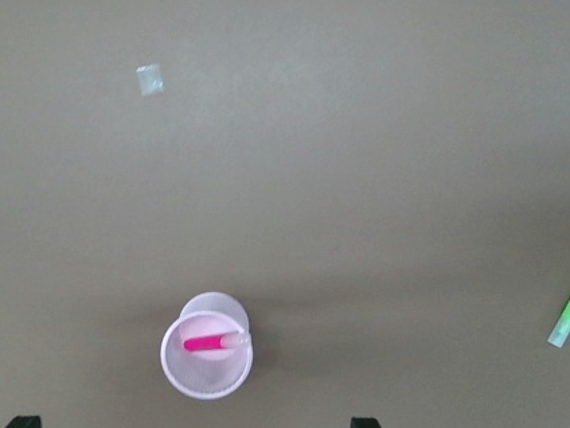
Give the depth of the surface at (x=143, y=69) relative to the camera.
0.567 m
Is the surface at (x=112, y=357) at less than 1 m from the camera?
yes
How far does the surface at (x=461, y=229) lie from the point of view of this shot?
0.603 m
So how far away from us is the surface at (x=264, y=292) in this picture?
0.595 m
Estimate depth: the surface at (x=245, y=228).
0.588 m
Guess how far the surface at (x=370, y=337) is from the lens.
0.607 m
